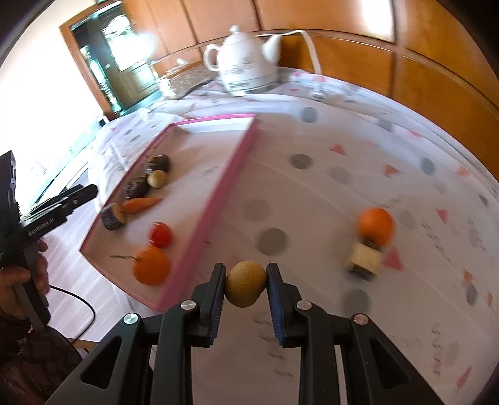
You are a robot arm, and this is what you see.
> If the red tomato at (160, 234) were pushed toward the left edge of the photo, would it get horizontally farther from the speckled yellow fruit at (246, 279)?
yes
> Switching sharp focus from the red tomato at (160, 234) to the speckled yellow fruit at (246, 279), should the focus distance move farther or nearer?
nearer
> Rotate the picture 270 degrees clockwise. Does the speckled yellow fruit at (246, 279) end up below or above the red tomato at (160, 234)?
above
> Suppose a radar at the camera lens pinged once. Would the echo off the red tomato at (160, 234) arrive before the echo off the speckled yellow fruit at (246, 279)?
no
